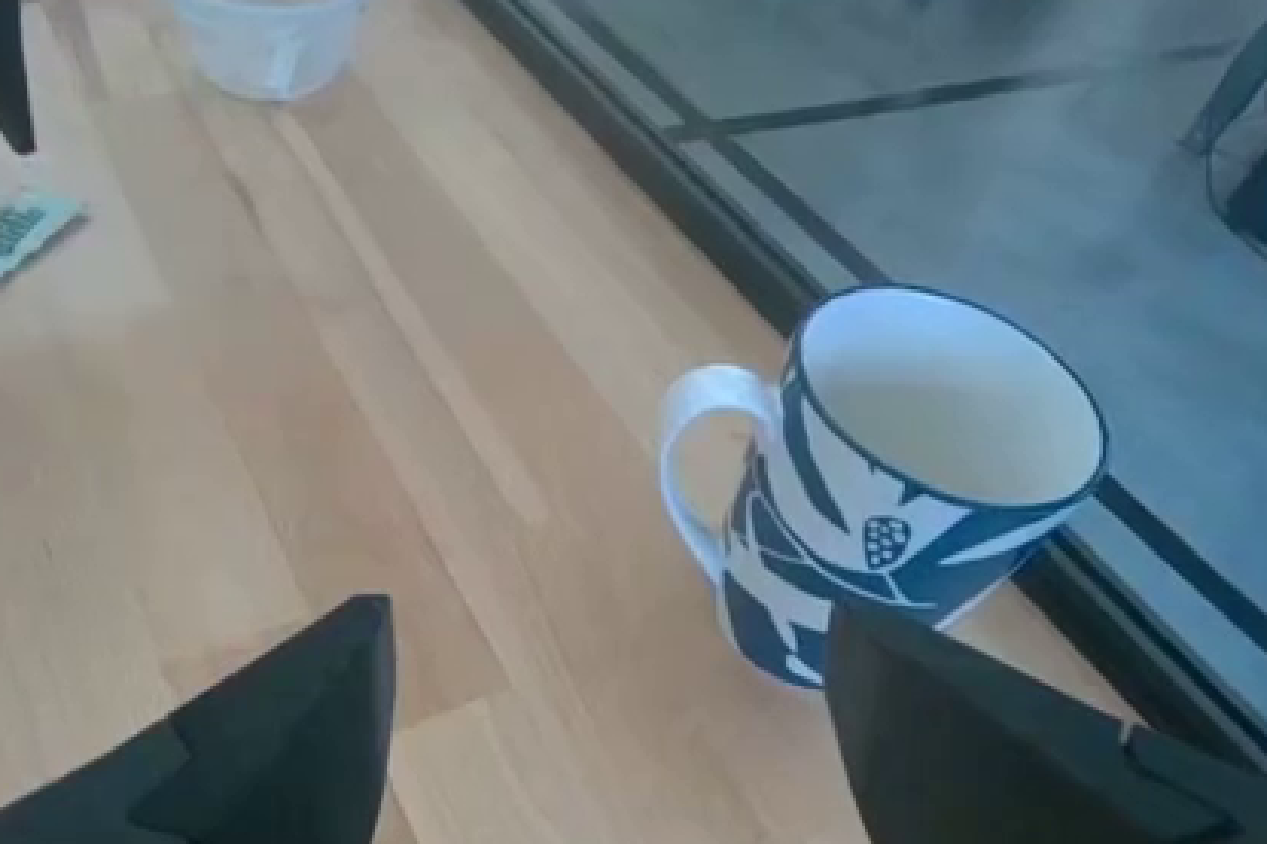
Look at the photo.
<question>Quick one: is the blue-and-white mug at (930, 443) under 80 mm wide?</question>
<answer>no</answer>
